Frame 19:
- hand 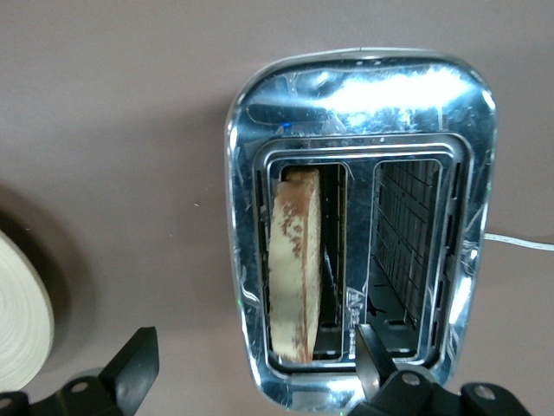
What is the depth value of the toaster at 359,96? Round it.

Maybe 0.17 meters.

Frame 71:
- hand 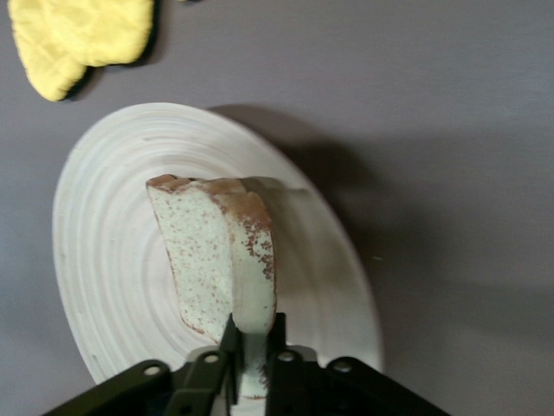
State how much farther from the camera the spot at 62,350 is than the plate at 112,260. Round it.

About 0.15 meters further away.

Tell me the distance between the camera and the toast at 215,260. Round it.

Maybe 0.18 meters.

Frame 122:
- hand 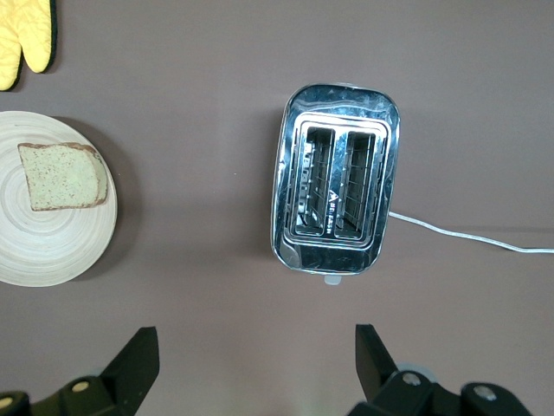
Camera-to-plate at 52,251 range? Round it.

0.61 meters or so.

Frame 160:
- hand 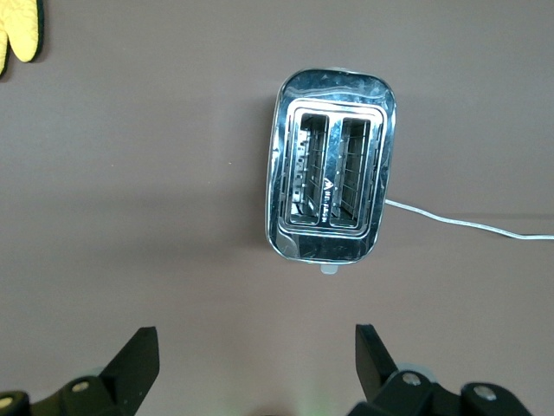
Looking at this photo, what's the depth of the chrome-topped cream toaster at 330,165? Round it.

Somewhere near 0.42 meters.

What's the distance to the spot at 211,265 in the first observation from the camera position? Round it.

That's 0.41 meters.

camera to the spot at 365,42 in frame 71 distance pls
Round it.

It's roughly 0.18 meters from the lens.

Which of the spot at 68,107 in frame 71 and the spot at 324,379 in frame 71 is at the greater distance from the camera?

The spot at 68,107 in frame 71.

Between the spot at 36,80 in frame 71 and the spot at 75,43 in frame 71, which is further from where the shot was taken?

That would be the spot at 36,80 in frame 71.

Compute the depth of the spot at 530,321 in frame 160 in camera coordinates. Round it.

The depth is 0.67 meters.

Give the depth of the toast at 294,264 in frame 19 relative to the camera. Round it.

Roughly 0.17 meters from the viewpoint.

